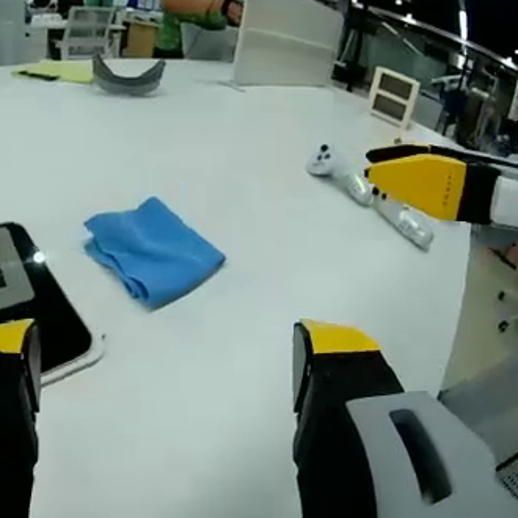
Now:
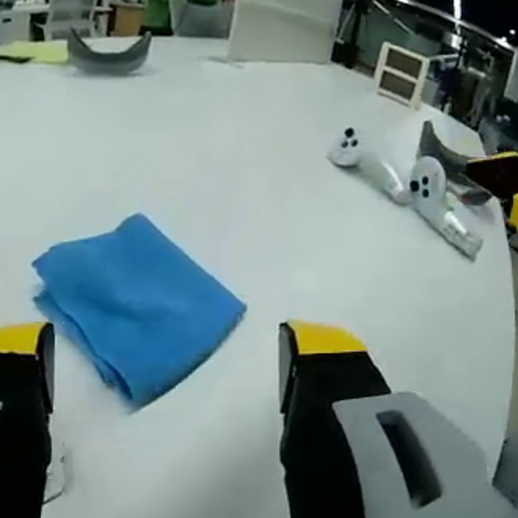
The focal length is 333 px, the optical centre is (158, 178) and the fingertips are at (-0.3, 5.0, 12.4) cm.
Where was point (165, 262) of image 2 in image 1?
[173, 228]
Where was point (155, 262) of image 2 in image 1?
[166, 227]
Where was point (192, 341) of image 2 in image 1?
[190, 273]
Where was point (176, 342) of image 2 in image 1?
[179, 273]
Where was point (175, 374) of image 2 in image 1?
[178, 290]
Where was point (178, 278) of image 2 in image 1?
[181, 237]
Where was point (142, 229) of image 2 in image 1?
[157, 207]
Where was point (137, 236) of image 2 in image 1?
[154, 210]
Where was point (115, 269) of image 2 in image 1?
[140, 230]
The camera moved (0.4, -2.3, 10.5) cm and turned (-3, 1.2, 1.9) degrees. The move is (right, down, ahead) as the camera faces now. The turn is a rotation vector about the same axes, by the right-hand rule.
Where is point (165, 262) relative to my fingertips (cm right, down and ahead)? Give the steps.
Same point in image 1: (173, 228)
Lens distortion: small
Corrected for the turn = (173, 228) rotated by (3, -1.2, -1.9) degrees = (167, 210)
Shift in y = 210 − 262 = -52 px
Pixels from centre = 210 − 178 = 32 px
Depth = (focal length × move down − pixels from centre × move ahead) / shift = (333 × (-2.3) − 32 × 10.5) / (-52) = (-765.9 − 336) / (-52) = -1101.9 / (-52) = 21.2 cm
Right of the camera ≈ 0.4 cm
Down from the camera ≈ 5.5 cm
Offset = (right, down, depth) − fingertips = (0.4, 5.5, 21.2) − (-0.3, 5.0, 12.4) = (0.7, 0.5, 8.8) cm
Between the fingers? no
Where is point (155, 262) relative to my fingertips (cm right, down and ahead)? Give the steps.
Same point in image 1: (166, 227)
Lens distortion: small
Corrected for the turn = (166, 227) rotated by (3, -1.2, -1.9) degrees = (160, 209)
Shift in y = 209 − 262 = -53 px
Pixels from centre = 209 − 178 = 31 px
Depth = (focal length × move down − pixels from centre × move ahead) / shift = (333 × (-2.3) − 31 × 10.5) / (-53) = (-765.9 − 325.5) / (-53) = -1091.4 / (-53) = 20.6 cm
Right of the camera = (x − centre x) × depth / focal length = (155 − 158) × 20.6 / 333 = -0.2 cm
Down from the camera = (y − centre y) × depth / focal length = (262 − 178) × 20.6 / 333 = 5.2 cm
Offset = (right, down, depth) − fingertips = (-0.2, 5.2, 20.6) − (-0.3, 5.0, 12.4) = (0.1, 0.2, 8.2) cm
Between the fingers? no
